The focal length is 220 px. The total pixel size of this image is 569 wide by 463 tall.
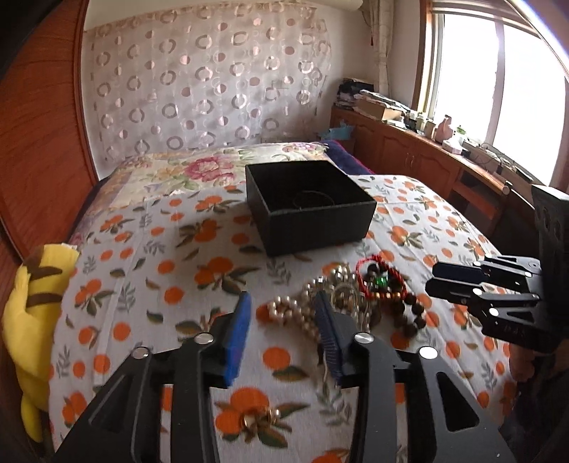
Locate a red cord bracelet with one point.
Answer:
(381,281)

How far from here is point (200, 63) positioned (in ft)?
4.28

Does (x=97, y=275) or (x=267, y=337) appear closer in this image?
(x=267, y=337)

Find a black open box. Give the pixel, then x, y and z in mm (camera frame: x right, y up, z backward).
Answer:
(313, 228), at (30, 14, -223)

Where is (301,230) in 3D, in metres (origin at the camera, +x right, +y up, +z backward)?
(0.017, 0.012, -0.220)

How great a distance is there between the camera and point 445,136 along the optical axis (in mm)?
1130

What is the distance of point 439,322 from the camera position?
0.18m

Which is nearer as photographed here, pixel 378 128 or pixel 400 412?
pixel 400 412

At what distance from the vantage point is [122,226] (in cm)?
26.3

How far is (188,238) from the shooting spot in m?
0.25

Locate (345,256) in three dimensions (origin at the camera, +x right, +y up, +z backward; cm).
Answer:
(7.0, -1.7, -24.4)

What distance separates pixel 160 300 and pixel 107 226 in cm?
19.3

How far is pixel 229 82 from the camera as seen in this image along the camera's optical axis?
1520 millimetres

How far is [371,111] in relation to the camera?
1523 mm

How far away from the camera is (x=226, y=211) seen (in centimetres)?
29.8

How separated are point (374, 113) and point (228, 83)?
1.30 m

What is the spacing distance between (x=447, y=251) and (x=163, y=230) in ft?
1.33

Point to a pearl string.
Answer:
[292,313]

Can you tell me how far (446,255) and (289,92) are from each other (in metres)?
2.08

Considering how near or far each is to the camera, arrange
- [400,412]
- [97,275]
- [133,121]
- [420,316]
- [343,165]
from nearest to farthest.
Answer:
[400,412] → [420,316] → [97,275] → [343,165] → [133,121]

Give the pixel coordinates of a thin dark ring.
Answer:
[313, 198]

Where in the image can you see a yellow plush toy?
(39, 310)
